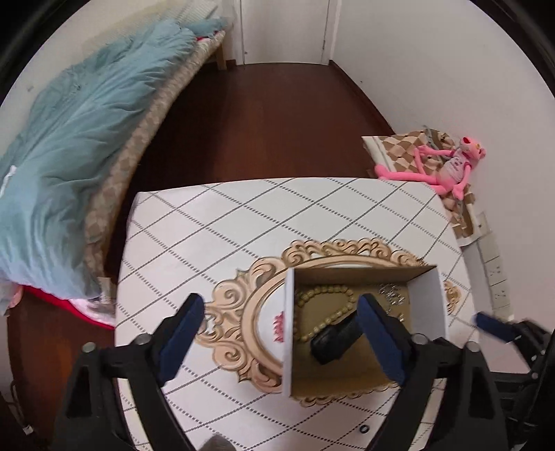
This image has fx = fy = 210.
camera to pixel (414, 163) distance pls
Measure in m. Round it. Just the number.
0.68
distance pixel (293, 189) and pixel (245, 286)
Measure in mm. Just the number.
165
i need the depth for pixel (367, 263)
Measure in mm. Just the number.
278
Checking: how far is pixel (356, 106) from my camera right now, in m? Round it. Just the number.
1.29
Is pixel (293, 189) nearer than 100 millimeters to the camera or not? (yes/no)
No
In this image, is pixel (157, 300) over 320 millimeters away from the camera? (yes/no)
No
